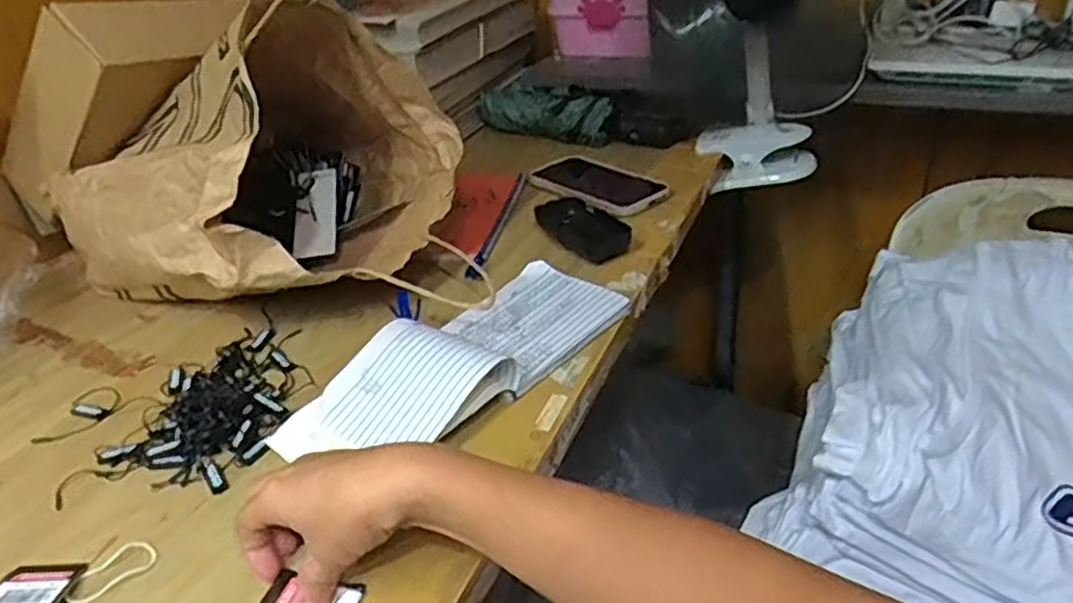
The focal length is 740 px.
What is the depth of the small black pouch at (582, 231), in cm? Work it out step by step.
Opposite edges: (537, 205), (627, 253)
True span ≈ 9.7 cm
Span in pixels = sqrt((627 - 537)^2 + (253 - 205)^2) = 102 px
Distance from the camera = focal length * true span / span in pixels = 740 * 9.7 / 102 = 70.4 cm
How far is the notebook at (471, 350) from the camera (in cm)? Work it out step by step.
Opposite edges: (278, 454), (594, 284)
True span ≈ 26.0 cm
Span in pixels = sqrt((594 - 278)^2 + (454 - 284)^2) = 359 px
Distance from the camera = focal length * true span / span in pixels = 740 * 26.0 / 359 = 53.6 cm
